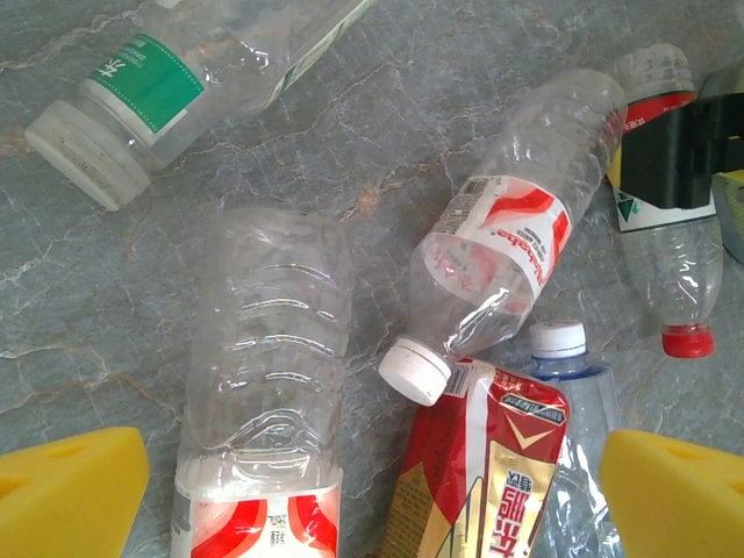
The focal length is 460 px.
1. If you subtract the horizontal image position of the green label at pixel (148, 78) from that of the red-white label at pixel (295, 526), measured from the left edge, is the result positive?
yes
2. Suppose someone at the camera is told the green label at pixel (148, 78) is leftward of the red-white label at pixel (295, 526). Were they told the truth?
yes
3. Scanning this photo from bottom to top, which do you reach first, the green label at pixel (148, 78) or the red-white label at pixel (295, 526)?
the red-white label
